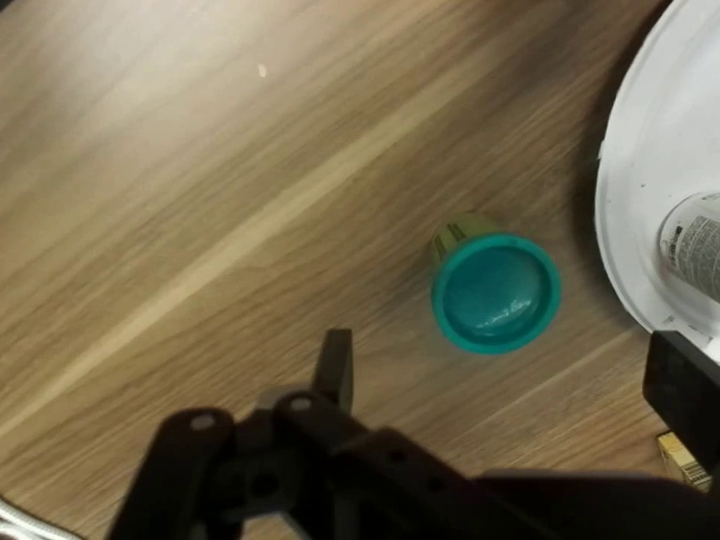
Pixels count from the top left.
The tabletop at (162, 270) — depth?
approximately 26.5 cm
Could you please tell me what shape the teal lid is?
The teal lid is round.
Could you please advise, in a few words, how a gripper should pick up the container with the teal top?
Grip its sides gently, keeping it upright.
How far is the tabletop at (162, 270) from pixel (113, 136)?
approximately 6.3 cm
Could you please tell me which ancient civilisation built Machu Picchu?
Machu Picchu was built by the Inca.
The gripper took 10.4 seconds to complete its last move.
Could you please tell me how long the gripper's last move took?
The gripper's last move took 10.4 seconds.
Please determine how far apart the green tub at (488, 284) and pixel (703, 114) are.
approximately 13.1 cm
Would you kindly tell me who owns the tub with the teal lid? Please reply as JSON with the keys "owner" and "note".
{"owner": null, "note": "I can't tell who owns the tub from a photo."}
